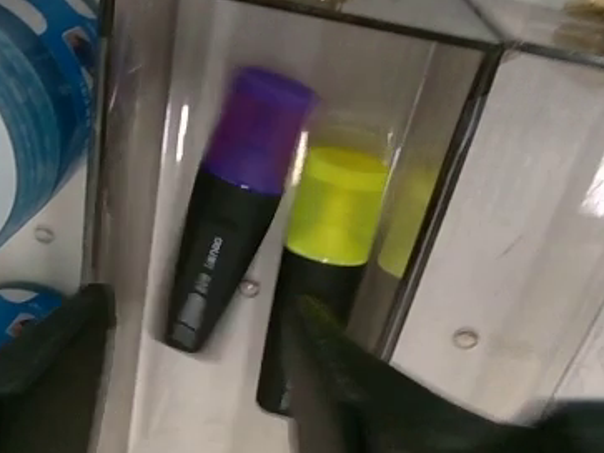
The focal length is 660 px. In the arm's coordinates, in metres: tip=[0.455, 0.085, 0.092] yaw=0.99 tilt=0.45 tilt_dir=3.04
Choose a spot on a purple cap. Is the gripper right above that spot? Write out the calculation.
Purple cap: pixel (267, 109)
Spot straight below the gripper: (244, 201)
Gap right in the image ~ 0.004 m
Gap up in the image ~ 0.028 m
Image right, in the arm's axes = (cos(yaw), sin(yaw)) = (cos(0.99), sin(0.99)) = (0.549, 0.836)
Image up, in the arm's axes = (-sin(yaw), cos(yaw)) = (-0.836, 0.549)
Move = gap right * image right + gap up * image up = 0.004 * (0.549, 0.836) + 0.028 * (-0.836, 0.549) = (-0.021, 0.019) m
Goal = tip + move = (0.455, 0.085) + (-0.021, 0.019) = (0.434, 0.104) m
Distance to move = sqrt((-0.021)**2 + 0.019**2) = 0.028 m
Lined up (within 0.02 m)? 0.028 >= 0.02, so no
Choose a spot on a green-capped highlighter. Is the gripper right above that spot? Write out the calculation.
Green-capped highlighter: pixel (341, 185)
Spot straight below the gripper: (244, 201)
Gap right in the image ~ 0.028 m
Gap up in the image ~ 0.006 m
Image right, in the arm's axes = (cos(yaw), sin(yaw)) = (cos(0.99), sin(0.99)) = (0.549, 0.836)
Image up, in the arm's axes = (-sin(yaw), cos(yaw)) = (-0.836, 0.549)
Move = gap right * image right + gap up * image up = 0.028 * (0.549, 0.836) + 0.006 * (-0.836, 0.549) = (0.010, 0.027) m
Goal = tip + move = (0.455, 0.085) + (0.010, 0.027) = (0.465, 0.112) m
Distance to move = sqrt(0.010**2 + 0.027**2) = 0.029 m
Lined up (within 0.02 m)? 0.029 >= 0.02, so no
